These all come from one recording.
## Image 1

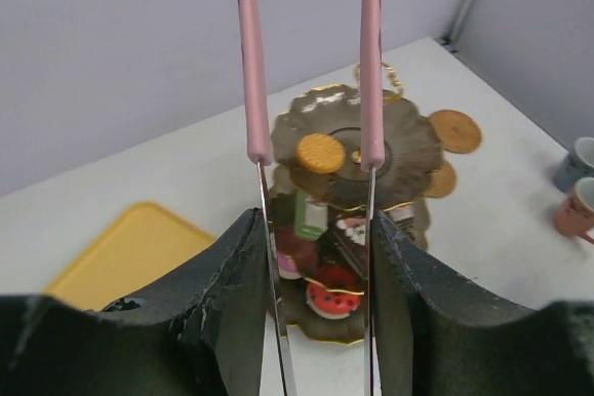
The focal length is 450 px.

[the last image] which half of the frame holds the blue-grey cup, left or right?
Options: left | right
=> right
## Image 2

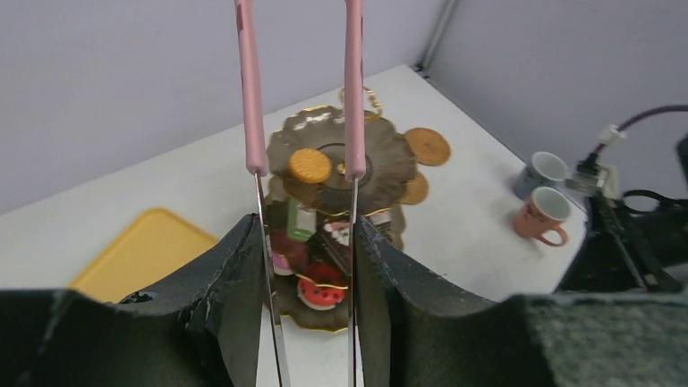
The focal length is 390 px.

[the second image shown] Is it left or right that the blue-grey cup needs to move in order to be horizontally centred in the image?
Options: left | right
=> left
